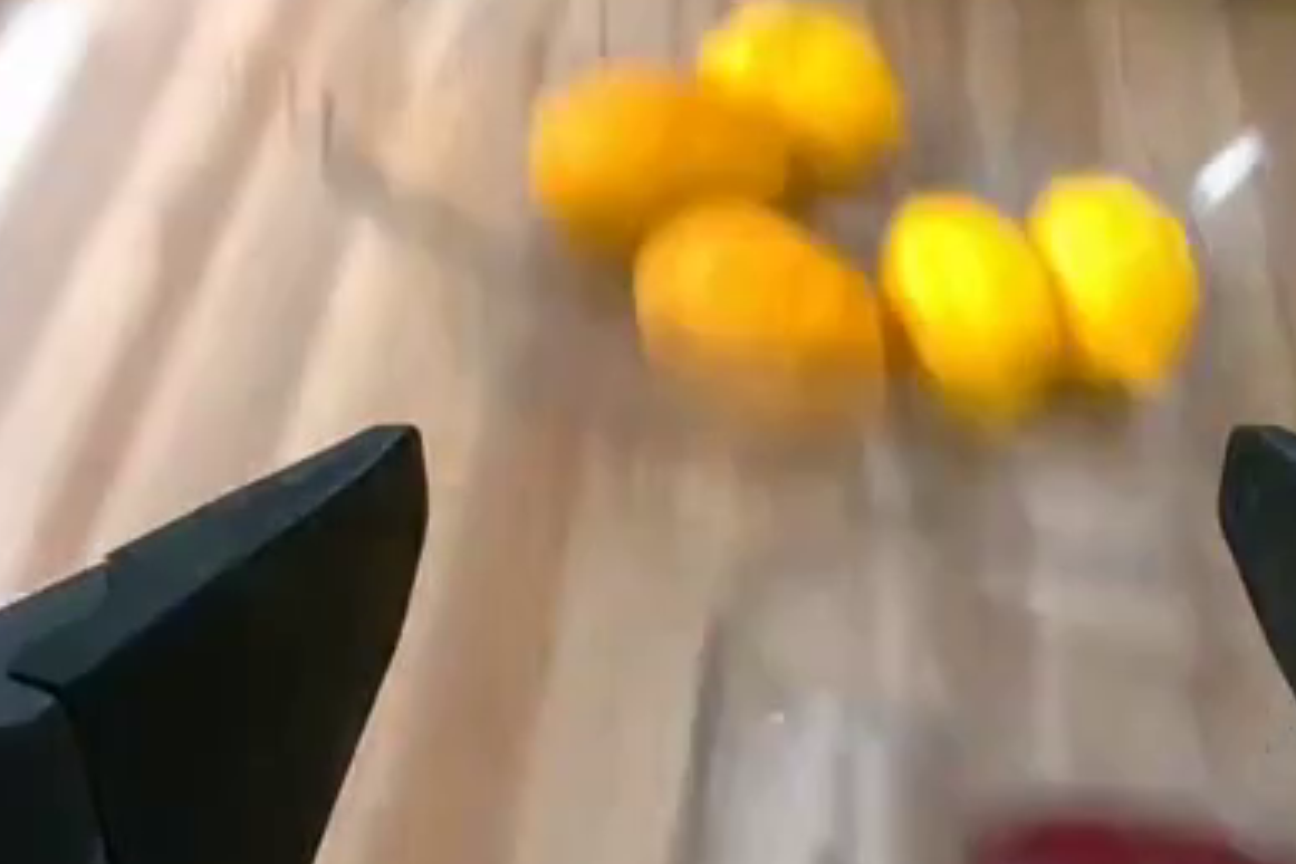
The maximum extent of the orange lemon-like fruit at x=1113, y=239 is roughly 6.7 centimeters.
